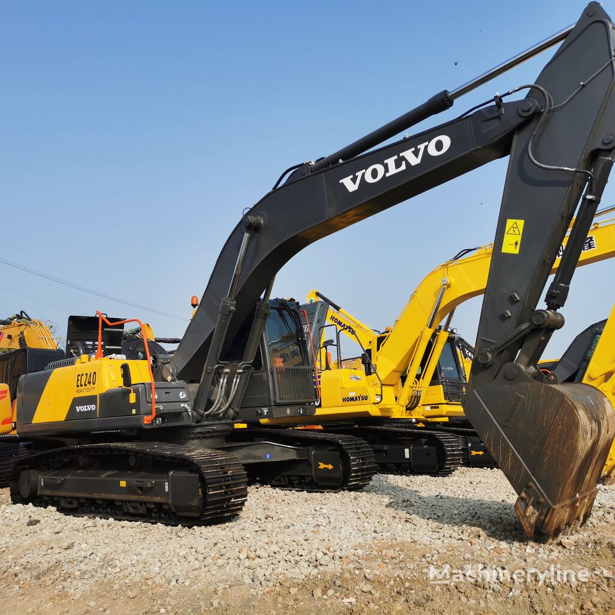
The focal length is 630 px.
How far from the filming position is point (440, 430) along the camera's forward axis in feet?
38.7

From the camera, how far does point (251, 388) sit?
7930mm

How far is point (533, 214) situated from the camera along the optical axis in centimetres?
512

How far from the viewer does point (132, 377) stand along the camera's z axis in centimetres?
725

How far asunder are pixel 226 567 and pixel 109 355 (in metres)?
3.76

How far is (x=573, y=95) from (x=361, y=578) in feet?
13.4

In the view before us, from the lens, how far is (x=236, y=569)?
475 centimetres

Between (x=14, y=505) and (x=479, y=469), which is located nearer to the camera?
(x=14, y=505)

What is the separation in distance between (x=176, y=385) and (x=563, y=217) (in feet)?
14.3

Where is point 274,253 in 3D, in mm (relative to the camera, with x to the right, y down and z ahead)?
(-354, -581, 6840)

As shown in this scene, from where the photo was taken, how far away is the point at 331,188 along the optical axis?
20.8ft

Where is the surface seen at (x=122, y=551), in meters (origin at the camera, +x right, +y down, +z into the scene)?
(-1.60, 2.10, 5.45)

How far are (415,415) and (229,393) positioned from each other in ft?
17.4

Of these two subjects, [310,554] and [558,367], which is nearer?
[310,554]

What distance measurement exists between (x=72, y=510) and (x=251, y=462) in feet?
7.07

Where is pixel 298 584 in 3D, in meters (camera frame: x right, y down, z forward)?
(-0.06, 1.88, 4.31)

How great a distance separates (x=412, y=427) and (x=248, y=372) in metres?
5.13

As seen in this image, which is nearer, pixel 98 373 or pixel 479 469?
pixel 98 373

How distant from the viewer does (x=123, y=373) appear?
704 cm

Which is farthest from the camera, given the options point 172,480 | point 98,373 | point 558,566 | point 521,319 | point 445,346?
point 445,346

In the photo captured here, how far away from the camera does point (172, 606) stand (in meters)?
4.13

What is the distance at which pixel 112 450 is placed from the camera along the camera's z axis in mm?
6910

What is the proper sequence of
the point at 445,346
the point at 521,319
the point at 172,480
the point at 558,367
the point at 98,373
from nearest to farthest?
1. the point at 521,319
2. the point at 172,480
3. the point at 98,373
4. the point at 558,367
5. the point at 445,346
